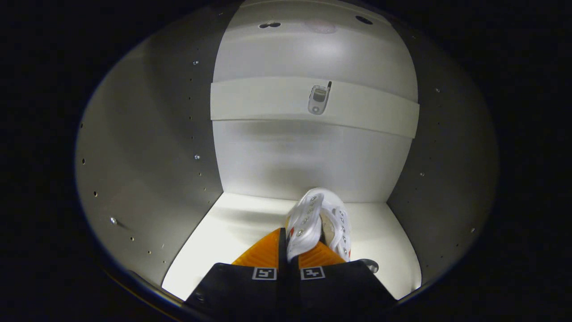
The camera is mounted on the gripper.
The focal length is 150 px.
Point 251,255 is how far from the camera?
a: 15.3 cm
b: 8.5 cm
b
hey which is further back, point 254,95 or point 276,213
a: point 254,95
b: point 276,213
b
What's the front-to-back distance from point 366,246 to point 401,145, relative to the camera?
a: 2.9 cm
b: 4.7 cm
a
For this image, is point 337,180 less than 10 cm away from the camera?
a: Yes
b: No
b
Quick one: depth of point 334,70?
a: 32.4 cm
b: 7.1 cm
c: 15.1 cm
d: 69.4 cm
c
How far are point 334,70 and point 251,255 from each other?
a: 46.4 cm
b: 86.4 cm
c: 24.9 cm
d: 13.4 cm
c
